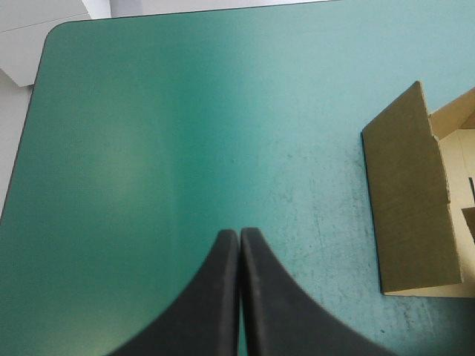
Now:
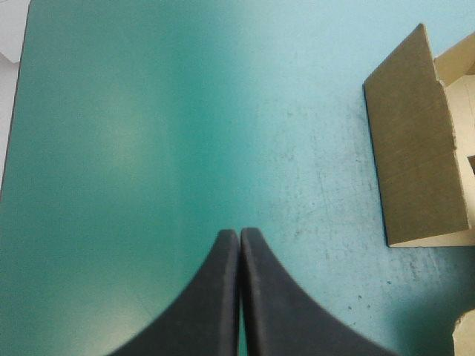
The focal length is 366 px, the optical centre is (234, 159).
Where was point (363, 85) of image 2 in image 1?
[361, 133]
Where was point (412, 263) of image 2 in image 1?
[406, 312]
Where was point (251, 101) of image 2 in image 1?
[253, 141]
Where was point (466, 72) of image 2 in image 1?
[459, 126]
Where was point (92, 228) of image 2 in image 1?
[88, 259]
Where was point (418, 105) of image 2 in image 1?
[413, 157]
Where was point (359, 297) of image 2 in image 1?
hidden
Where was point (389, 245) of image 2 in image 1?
[383, 293]
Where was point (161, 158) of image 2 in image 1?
[162, 192]
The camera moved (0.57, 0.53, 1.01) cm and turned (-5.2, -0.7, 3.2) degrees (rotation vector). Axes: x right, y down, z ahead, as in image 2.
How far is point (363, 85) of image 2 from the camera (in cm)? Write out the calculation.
Match in image 1: (361, 133)
Lens distortion: small
Corrected for the turn = (361, 133) rotated by (5.2, 0.7, -3.2) degrees = (365, 92)
Disparity in y = 92 - 85 = 7 px, too small to triangulate
Depth by eye ≈ 42.6 cm
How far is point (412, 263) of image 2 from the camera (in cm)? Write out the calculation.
Match in image 1: (406, 312)
Lens distortion: small
Corrected for the turn = (406, 312) rotated by (5.2, 0.7, -3.2) degrees = (413, 266)
Disparity in y = 266 - 263 = 3 px, too small to triangulate
Depth by eye ≈ 35.5 cm
